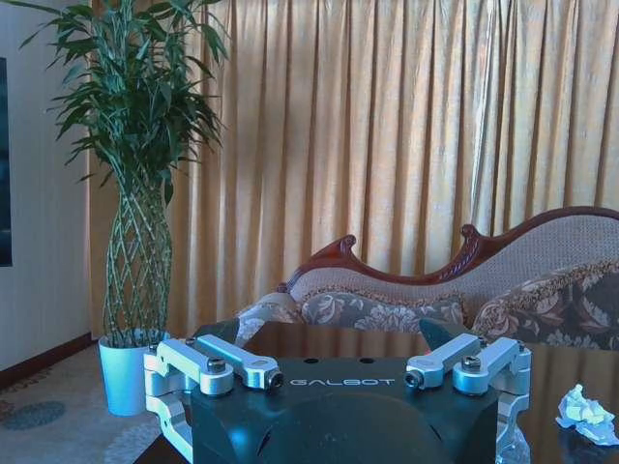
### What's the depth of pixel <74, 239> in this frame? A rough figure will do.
244 cm.

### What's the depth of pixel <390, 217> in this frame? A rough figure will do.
229 cm.

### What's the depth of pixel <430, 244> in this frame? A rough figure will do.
229 cm.

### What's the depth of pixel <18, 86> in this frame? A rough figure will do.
200 cm.

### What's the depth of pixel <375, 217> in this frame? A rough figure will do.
232 cm.

